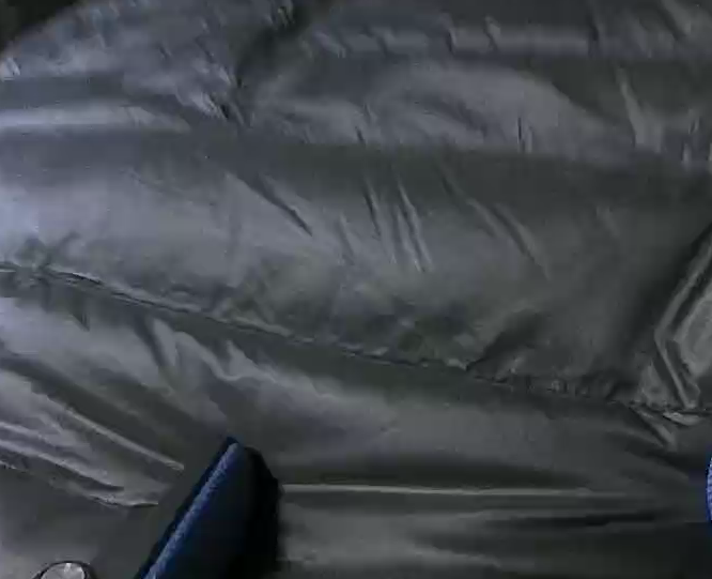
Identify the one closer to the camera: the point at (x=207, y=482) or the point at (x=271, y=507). The point at (x=207, y=482)
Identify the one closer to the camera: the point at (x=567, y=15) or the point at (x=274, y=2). The point at (x=567, y=15)
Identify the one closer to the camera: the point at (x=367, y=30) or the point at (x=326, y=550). The point at (x=326, y=550)
